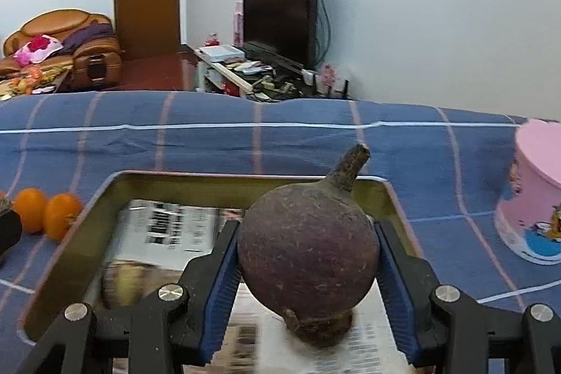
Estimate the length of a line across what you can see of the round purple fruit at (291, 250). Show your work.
Physical size ≈ 4.4 cm
Edges: (238, 257), (379, 241)
Size in pixels = √((379 − 238)² + (257 − 241)²) = 142 px
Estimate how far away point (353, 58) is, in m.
1.463
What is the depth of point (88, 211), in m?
0.173
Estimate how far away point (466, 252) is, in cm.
22.4
